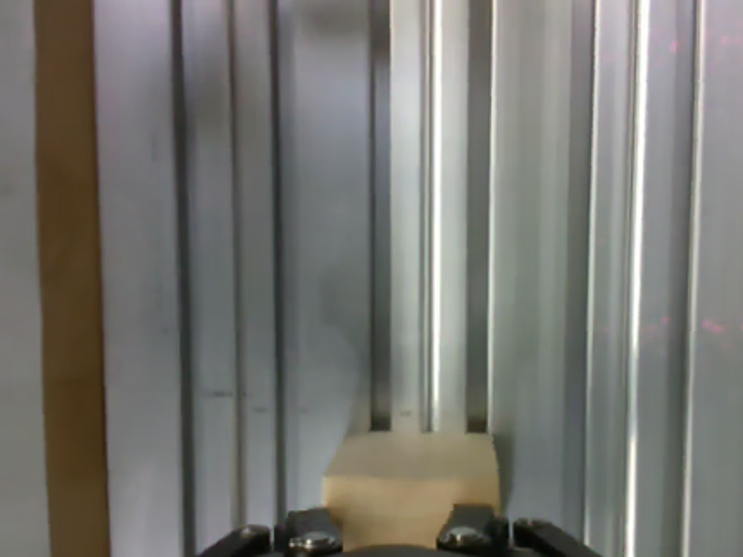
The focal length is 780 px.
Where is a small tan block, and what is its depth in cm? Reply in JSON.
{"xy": [400, 475], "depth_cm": 26.3}
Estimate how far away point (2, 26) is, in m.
0.276
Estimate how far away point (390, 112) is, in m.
0.310
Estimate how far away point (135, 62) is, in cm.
31.2
